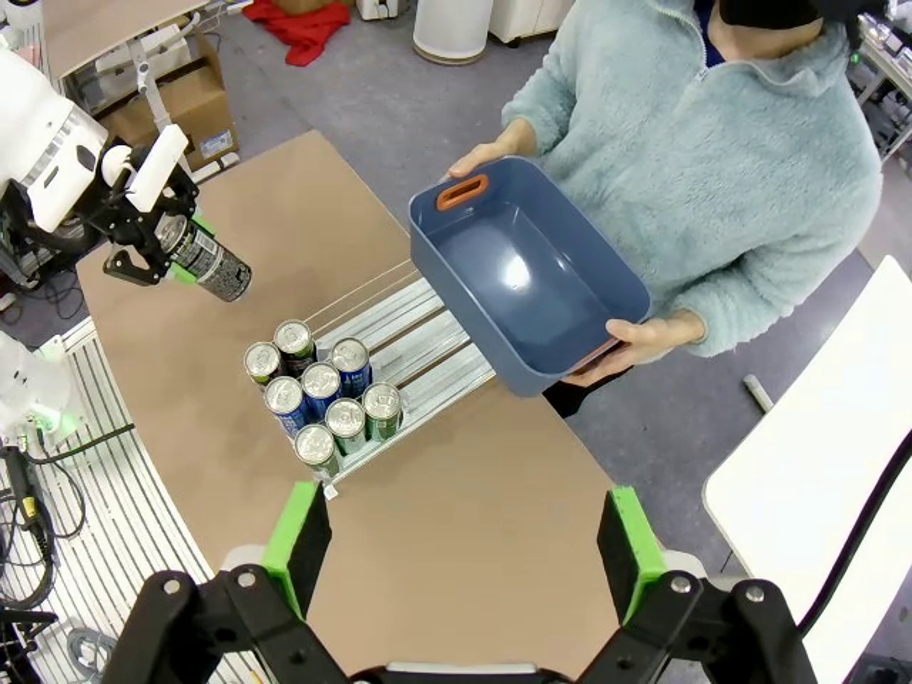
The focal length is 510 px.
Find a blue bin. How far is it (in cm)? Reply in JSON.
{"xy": [520, 267], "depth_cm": 70.3}
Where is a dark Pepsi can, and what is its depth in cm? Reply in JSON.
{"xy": [321, 381], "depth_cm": 66.0}
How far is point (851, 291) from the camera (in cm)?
226.2
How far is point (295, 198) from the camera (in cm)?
94.2
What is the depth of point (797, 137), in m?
0.439
